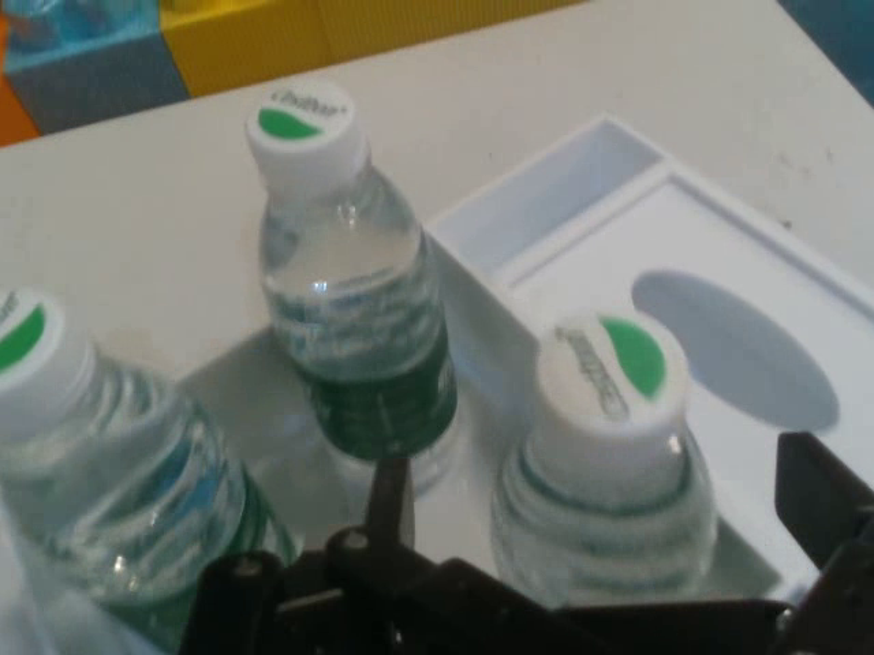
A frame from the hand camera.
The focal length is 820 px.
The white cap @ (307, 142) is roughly 3 centimeters across.
